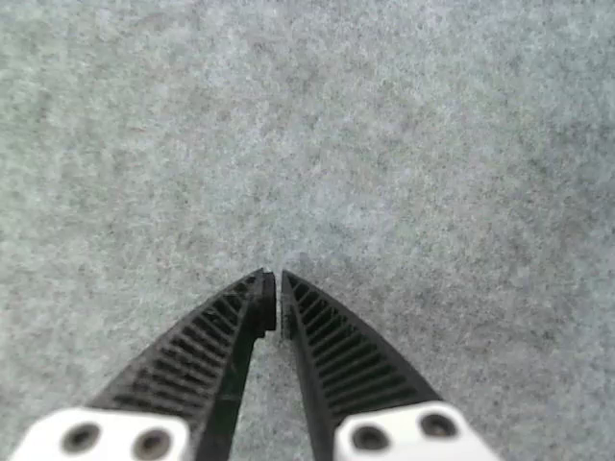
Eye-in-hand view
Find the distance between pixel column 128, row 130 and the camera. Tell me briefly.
Roughly 13.4 cm from the viewpoint.
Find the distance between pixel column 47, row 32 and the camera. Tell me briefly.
Roughly 13.4 cm from the viewpoint.
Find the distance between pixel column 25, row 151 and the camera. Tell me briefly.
Roughly 13.2 cm from the viewpoint.
